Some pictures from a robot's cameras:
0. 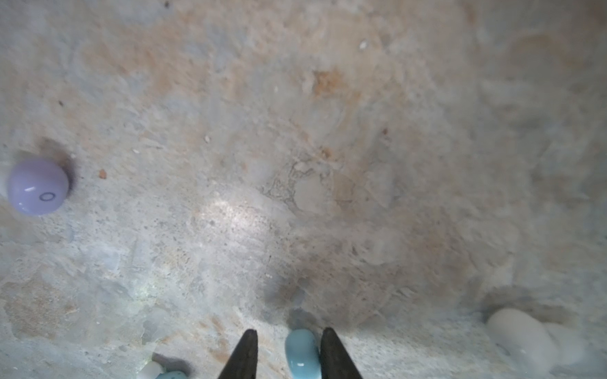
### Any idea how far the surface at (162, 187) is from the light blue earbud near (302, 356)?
84 mm or so.

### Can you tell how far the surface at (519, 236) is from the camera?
The surface at (519, 236) sits about 79 mm away.

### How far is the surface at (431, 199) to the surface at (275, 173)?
Roughly 51 mm in a straight line.

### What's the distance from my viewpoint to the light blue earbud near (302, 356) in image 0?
90 mm from the camera.

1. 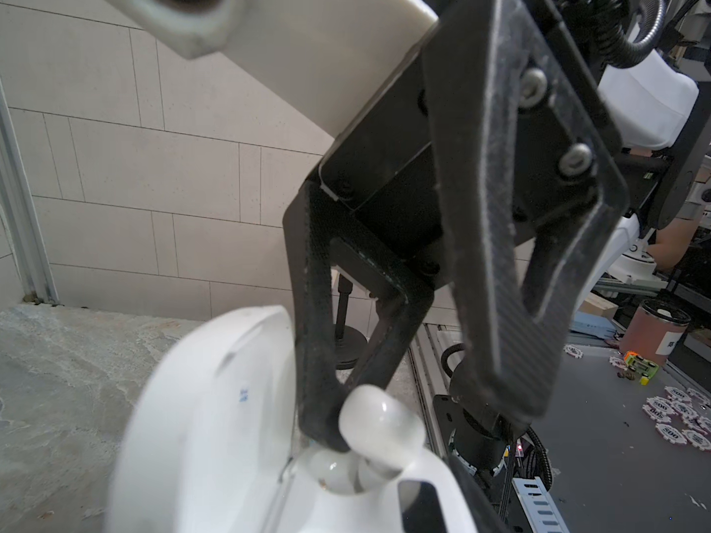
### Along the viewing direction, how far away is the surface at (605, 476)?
The surface at (605, 476) sits about 427 mm away.

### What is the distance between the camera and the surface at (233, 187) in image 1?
Close to 620 mm.

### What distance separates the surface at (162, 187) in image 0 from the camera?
Approximately 84 mm.

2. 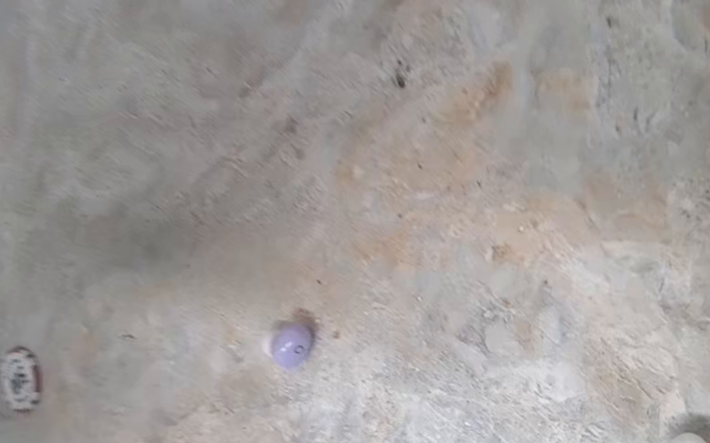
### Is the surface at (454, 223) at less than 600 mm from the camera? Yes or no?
yes

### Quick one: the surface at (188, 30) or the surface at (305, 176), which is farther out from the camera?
The surface at (188, 30) is deeper.

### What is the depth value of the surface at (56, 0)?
421 mm, roughly.

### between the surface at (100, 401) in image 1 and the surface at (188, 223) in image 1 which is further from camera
The surface at (188, 223) in image 1, by depth.

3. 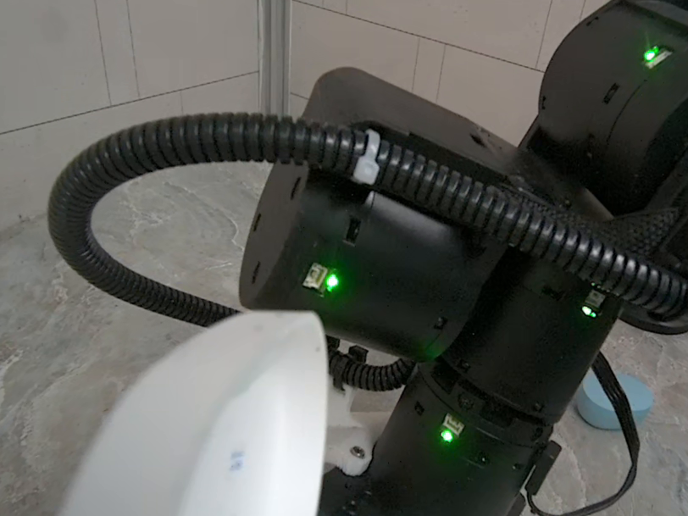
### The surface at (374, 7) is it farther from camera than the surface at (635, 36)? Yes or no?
yes

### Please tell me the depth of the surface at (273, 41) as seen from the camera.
Roughly 846 mm from the viewpoint.

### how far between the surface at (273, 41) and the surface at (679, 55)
Around 766 mm, point to point.

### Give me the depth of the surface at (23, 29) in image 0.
Looks like 71 mm.

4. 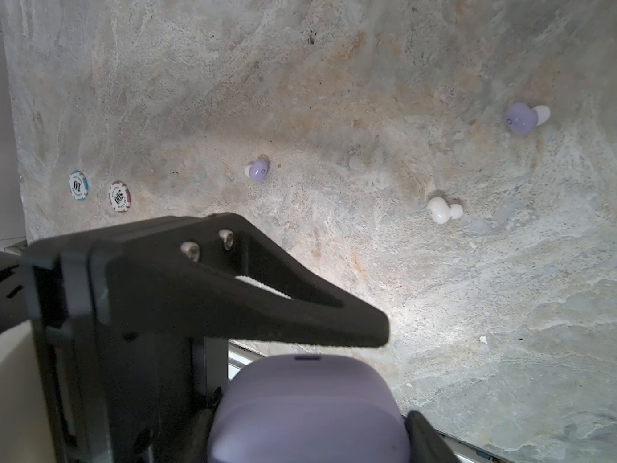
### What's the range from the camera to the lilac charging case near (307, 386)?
Around 83 mm.

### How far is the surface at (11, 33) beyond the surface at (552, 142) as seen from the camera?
The surface at (11, 33) sits 232 mm further back.

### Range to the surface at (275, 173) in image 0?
Estimated at 79 mm.

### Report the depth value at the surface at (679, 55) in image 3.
The camera is 140 mm from the surface at (679, 55) in image 3.

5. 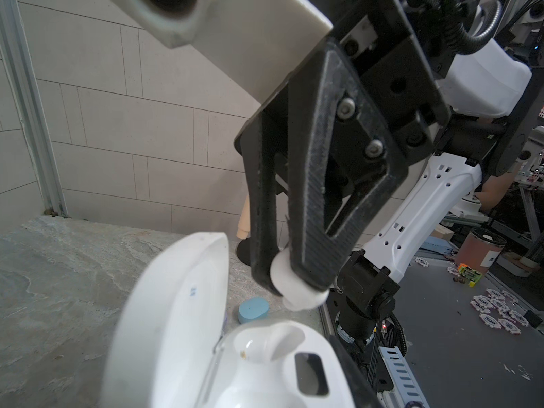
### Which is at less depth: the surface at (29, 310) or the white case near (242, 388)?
Should be the white case near (242, 388).

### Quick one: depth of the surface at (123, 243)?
It's 556 mm away.

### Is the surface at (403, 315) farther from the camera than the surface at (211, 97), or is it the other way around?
The surface at (211, 97) is further away.

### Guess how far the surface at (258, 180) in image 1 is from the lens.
I'd say 616 mm.

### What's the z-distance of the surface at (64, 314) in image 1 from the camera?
608 mm, roughly.

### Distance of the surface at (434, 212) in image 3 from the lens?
The camera is 142 mm from the surface at (434, 212) in image 3.

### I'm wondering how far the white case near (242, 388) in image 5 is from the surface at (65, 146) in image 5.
The distance is about 782 mm.

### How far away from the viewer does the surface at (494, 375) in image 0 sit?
Around 97 mm.

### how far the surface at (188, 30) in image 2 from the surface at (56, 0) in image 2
About 115 mm.

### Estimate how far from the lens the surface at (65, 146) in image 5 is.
Estimated at 607 mm.

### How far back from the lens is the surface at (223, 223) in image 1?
I'd estimate 645 mm.

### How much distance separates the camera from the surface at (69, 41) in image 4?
Depth: 418 mm.

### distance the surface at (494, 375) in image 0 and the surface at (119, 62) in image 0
Best guess: 178 mm.

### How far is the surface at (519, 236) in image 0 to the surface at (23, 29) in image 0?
About 170 mm apart.

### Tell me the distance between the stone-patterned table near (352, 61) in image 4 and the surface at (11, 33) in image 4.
Around 533 mm, point to point.

